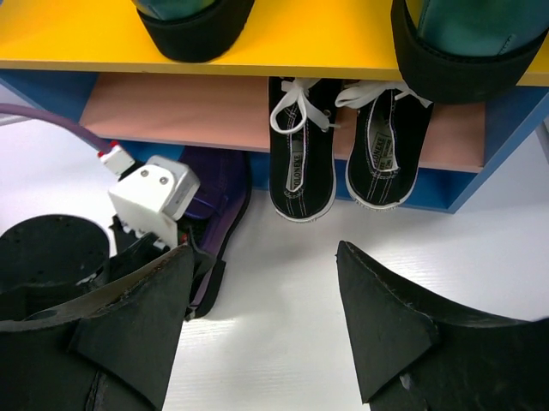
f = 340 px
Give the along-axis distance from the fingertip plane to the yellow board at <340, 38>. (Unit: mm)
The yellow board at <340, 38> is 164 mm ahead.
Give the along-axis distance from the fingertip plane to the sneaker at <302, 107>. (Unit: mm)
The sneaker at <302, 107> is 164 mm ahead.
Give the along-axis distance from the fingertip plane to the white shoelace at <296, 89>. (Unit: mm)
The white shoelace at <296, 89> is 173 mm ahead.
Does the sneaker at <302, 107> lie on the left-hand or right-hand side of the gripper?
From what I can see, right.
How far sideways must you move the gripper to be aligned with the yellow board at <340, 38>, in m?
Estimate: 0.051 m right.
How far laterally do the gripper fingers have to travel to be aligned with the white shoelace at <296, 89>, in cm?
Best guess: 2.3 cm right.
